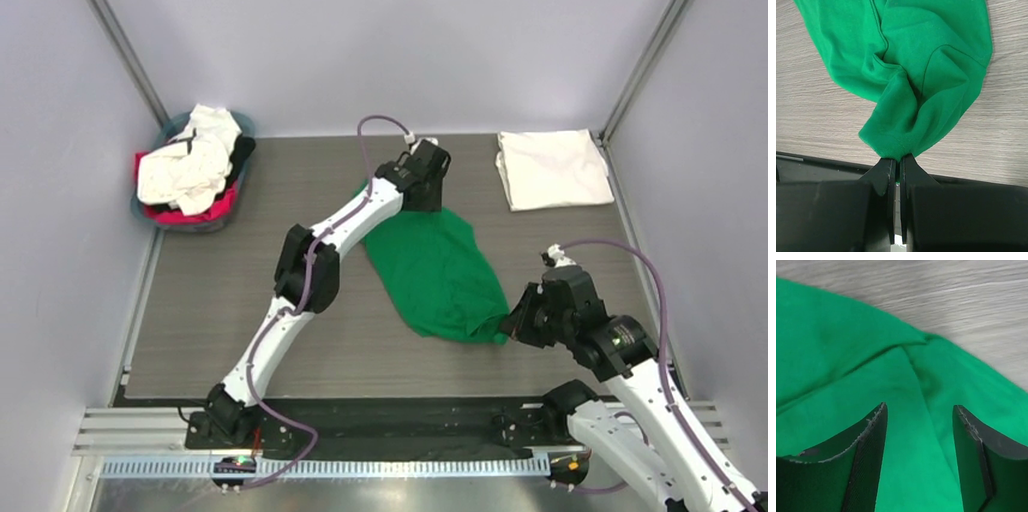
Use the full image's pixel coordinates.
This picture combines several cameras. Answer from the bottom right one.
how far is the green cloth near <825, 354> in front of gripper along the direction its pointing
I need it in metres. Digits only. 0.046
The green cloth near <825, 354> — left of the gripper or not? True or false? true
